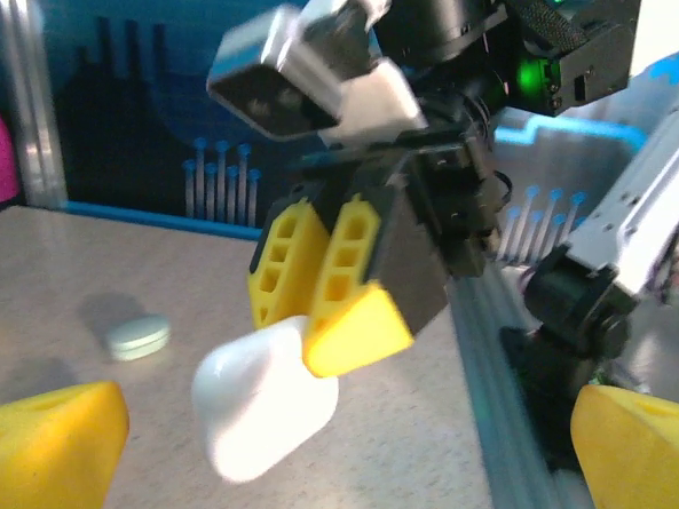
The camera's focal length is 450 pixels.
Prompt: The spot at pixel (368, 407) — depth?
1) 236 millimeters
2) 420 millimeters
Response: 2) 420 millimeters

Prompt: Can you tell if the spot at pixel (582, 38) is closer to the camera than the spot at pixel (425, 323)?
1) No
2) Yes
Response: 1) No

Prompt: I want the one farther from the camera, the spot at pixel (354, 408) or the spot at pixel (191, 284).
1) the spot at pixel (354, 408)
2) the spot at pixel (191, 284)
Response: 2) the spot at pixel (191, 284)

